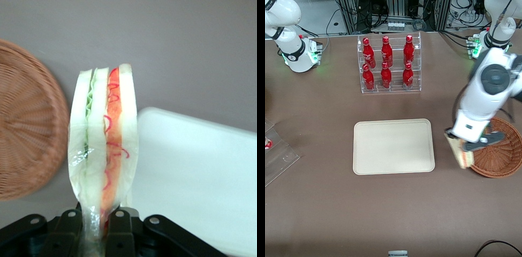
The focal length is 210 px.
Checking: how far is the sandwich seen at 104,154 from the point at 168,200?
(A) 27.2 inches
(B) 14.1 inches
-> (B)
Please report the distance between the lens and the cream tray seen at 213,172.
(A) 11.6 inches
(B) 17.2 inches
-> (B)
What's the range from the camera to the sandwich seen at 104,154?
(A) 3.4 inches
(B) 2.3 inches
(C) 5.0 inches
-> (C)
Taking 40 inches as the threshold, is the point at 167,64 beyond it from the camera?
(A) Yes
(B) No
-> (B)
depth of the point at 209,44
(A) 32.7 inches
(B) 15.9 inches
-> (B)
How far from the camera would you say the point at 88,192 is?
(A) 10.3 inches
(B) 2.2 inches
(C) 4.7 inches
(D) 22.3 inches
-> (C)
